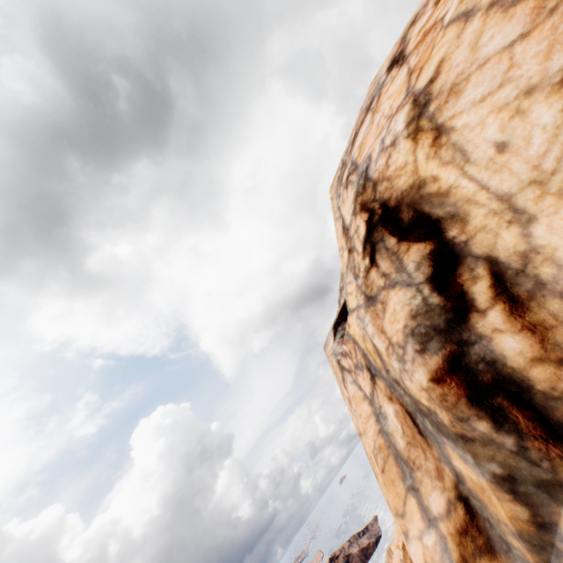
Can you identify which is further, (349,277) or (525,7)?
(349,277)

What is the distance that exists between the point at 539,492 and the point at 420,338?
1607 mm

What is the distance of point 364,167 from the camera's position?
4898mm

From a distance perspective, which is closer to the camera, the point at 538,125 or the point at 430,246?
the point at 538,125

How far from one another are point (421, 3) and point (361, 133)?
6.61 ft

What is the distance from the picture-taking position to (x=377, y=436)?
4.78 metres

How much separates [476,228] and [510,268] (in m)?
0.57

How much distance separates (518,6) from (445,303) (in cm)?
305

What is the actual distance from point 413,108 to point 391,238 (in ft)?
5.77

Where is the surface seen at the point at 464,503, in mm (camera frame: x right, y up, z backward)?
(2092, -2546, -3227)

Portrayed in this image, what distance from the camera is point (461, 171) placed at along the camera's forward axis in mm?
3242

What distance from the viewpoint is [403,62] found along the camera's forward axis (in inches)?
179

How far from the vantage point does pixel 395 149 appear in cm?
417

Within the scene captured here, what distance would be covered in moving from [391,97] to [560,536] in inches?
222

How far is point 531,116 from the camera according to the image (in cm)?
265

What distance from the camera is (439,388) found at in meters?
3.08

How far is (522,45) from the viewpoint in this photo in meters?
2.73

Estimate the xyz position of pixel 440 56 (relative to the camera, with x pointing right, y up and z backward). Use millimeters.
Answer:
(1971, 2790, -3494)

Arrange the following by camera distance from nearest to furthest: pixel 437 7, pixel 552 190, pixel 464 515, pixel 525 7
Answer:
pixel 552 190
pixel 525 7
pixel 464 515
pixel 437 7

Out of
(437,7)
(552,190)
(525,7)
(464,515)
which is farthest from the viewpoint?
(437,7)

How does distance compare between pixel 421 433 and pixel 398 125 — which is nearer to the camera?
pixel 421 433

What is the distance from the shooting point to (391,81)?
4.79 m

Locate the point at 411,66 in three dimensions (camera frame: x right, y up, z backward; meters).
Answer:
(1.94, 3.22, -4.21)
